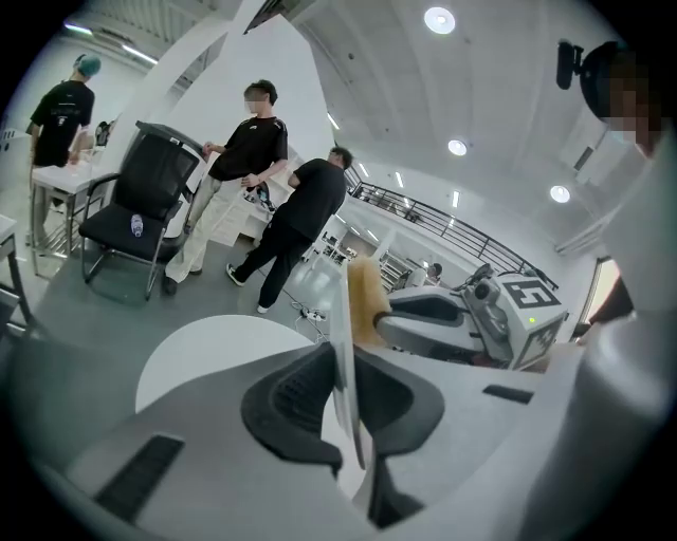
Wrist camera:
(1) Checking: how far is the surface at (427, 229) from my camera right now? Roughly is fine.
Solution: 15 ft
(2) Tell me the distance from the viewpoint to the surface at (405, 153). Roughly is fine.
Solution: 17 ft
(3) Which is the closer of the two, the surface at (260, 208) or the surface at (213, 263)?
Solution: the surface at (213, 263)
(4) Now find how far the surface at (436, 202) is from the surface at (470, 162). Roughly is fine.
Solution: 7 ft
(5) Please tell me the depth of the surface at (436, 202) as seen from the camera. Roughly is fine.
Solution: 19 ft
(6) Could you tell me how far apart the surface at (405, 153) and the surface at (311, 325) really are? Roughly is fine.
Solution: 22 ft
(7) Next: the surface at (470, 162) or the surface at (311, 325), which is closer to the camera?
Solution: the surface at (311, 325)
